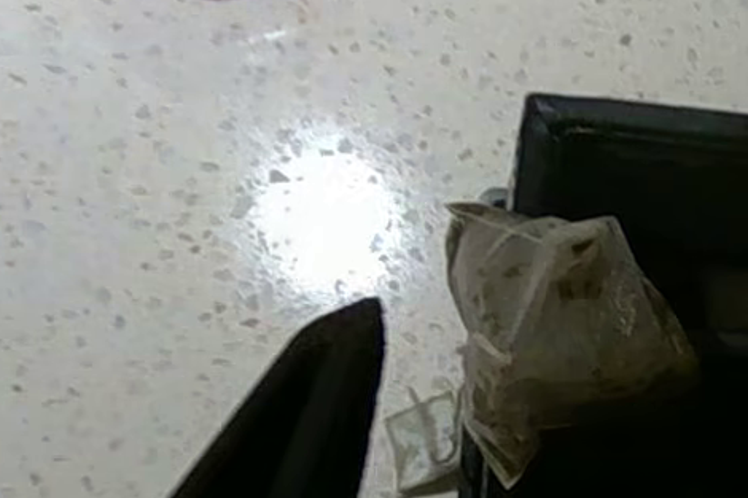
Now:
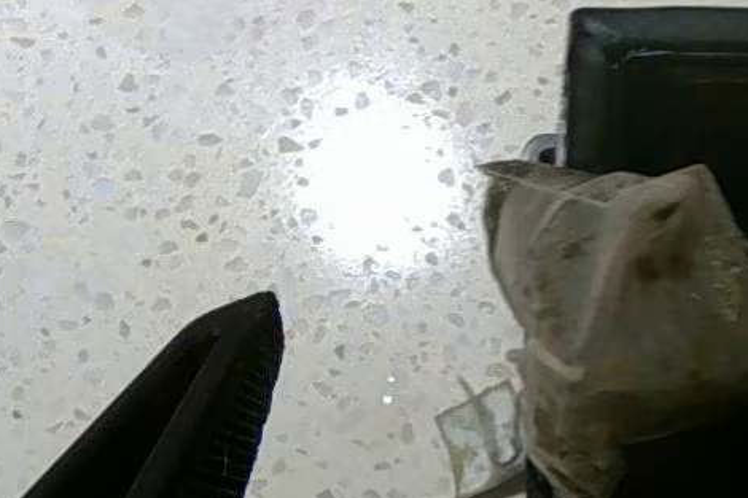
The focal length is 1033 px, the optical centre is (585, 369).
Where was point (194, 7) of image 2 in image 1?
[207, 52]
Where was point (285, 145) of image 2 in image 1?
[275, 177]
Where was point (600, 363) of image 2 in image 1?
[525, 354]
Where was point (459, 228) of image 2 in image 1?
[418, 260]
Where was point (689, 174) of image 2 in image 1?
[602, 221]
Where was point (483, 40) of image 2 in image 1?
[452, 104]
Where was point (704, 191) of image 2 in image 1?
[612, 235]
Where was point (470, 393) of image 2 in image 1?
[416, 401]
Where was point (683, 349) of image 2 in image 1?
[591, 352]
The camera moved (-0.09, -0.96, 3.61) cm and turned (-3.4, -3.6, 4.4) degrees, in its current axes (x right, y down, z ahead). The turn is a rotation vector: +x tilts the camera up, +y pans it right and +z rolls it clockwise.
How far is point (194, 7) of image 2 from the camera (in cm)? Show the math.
Match in image 1: (207, 52)
Lens distortion: small
With the camera's turn undone = (207, 52) rotated by (3.4, 3.6, -4.4) degrees = (247, 19)
Disparity in x = 247 - 194 = 53 px
Pixels from centre = 247 - 585 = -338 px
Depth = (focal length · move right - pixels from centre · move ahead) / disparity = (1033 · (-0.09) - (-338) · 3.61) / 53 = (-92.97 - (-1220.18)) / 53 = 1127.21 / 53 = 21.3 cm
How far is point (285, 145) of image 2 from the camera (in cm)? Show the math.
Match in image 1: (275, 177)
Lens distortion: small
With the camera's turn undone = (275, 177) rotated by (3.4, 3.6, -4.4) degrees = (325, 139)
Disparity in x = 325 - 285 = 40 px
Pixels from centre = 325 - 585 = -260 px
Depth = (focal length · move right - pixels from centre · move ahead) / disparity = (1033 · (-0.09) - (-260) · 3.61) / 40 = (-92.97 - (-938.6)) / 40 = 845.63 / 40 = 21.1 cm
